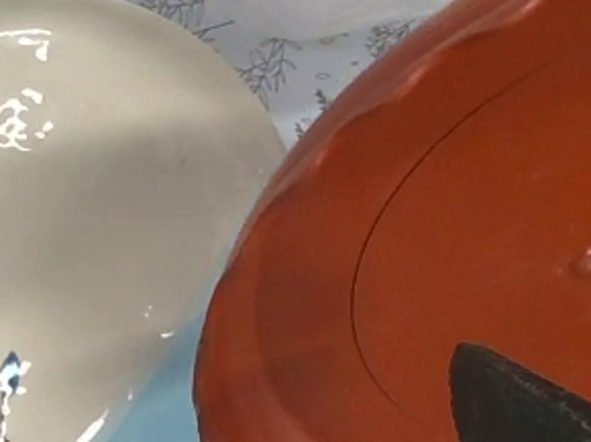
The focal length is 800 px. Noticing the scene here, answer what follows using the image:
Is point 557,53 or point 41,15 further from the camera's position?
point 41,15

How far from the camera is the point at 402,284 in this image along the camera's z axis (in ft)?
0.553

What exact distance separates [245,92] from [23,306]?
111 mm

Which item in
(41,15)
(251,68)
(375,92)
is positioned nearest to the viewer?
(375,92)

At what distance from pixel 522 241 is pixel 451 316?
2.2 centimetres

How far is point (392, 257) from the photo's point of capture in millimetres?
164

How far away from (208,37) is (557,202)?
0.689ft

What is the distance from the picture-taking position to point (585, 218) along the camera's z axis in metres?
0.173

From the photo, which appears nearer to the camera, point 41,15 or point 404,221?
point 404,221

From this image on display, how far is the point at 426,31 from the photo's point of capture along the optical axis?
0.124m

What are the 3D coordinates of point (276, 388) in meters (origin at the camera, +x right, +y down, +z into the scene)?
(-0.004, 0.037, 0.174)

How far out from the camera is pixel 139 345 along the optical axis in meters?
0.276

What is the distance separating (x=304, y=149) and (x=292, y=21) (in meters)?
0.191

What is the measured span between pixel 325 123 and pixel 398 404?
0.084 m

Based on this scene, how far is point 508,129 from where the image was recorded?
0.154 metres

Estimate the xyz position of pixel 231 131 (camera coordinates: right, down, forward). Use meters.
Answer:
(-0.024, -0.033, 0.296)

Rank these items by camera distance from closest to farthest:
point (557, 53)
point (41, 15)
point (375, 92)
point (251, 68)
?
1. point (375, 92)
2. point (557, 53)
3. point (41, 15)
4. point (251, 68)

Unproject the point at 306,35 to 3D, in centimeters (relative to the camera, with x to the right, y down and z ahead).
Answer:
(0.4, -7.5, 33.1)

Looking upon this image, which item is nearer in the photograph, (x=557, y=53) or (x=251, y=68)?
(x=557, y=53)

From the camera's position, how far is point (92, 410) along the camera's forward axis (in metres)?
0.265

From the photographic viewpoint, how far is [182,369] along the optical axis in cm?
28.7

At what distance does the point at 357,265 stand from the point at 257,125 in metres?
0.149

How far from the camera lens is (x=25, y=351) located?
250mm
